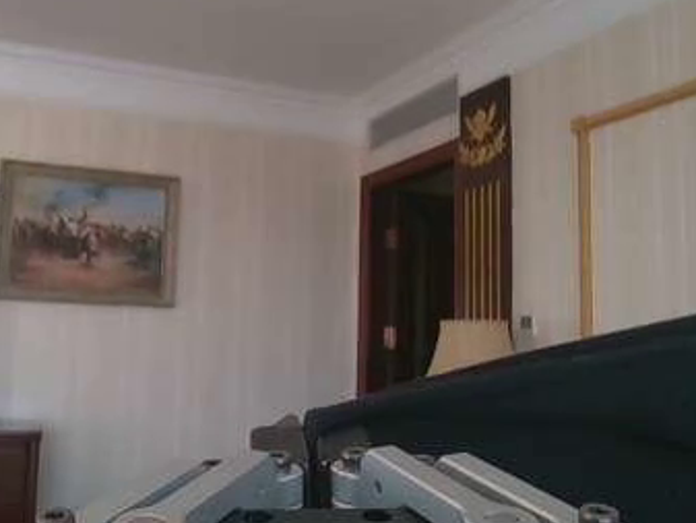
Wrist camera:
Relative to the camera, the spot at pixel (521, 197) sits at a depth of 3032mm.
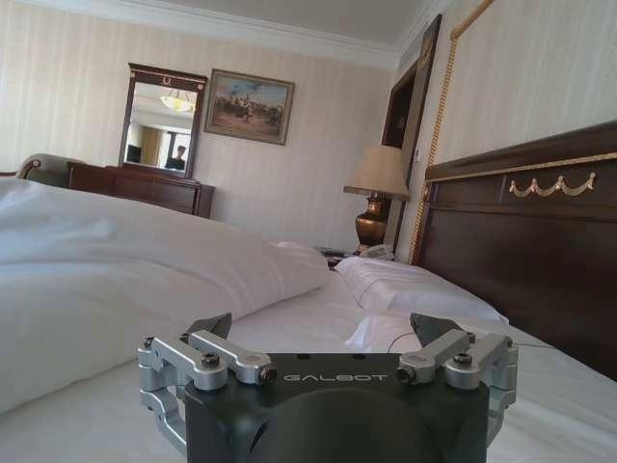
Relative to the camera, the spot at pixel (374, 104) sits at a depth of 3650mm.
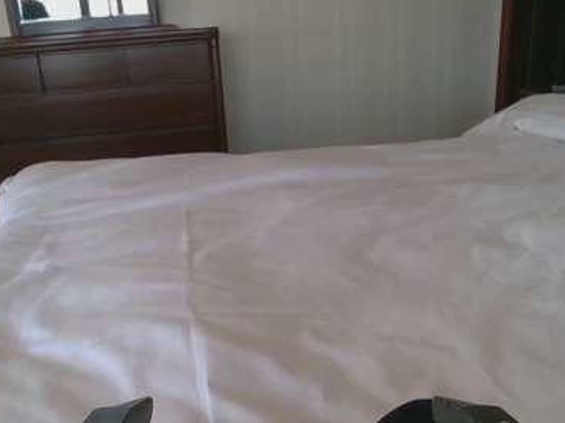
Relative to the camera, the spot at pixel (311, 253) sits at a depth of 713mm.
